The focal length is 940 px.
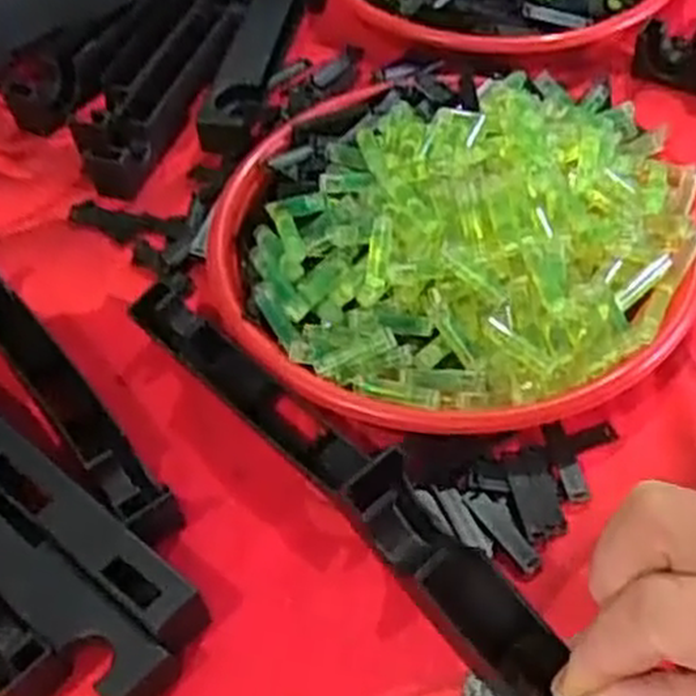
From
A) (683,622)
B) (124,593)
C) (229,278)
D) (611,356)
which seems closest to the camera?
(683,622)

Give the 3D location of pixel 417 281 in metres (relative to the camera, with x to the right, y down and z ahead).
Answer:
(0.034, -0.031, 0.450)

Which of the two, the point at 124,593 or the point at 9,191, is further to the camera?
the point at 9,191

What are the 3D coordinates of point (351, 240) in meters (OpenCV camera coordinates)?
(0.002, -0.053, 0.469)

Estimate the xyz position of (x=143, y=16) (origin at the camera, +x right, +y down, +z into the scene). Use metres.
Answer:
(-0.125, -0.202, 0.608)

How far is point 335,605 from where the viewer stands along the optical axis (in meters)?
0.399

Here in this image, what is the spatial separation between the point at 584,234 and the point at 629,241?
24mm

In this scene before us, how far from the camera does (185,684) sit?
0.380 meters

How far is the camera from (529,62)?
602 mm

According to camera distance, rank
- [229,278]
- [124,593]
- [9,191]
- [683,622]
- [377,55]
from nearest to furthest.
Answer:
[683,622] → [124,593] → [229,278] → [9,191] → [377,55]

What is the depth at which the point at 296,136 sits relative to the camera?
1.792 feet

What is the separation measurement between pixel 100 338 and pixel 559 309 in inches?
9.48

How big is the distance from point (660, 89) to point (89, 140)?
356mm

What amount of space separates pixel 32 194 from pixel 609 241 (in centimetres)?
33.5

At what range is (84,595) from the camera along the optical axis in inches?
15.15

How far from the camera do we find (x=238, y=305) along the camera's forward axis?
0.470 meters

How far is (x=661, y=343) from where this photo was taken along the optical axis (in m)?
0.443

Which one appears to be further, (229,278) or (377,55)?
(377,55)

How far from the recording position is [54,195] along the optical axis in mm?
572

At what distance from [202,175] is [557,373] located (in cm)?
25.7

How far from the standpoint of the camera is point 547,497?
0.420 meters

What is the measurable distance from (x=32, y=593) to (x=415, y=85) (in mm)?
349
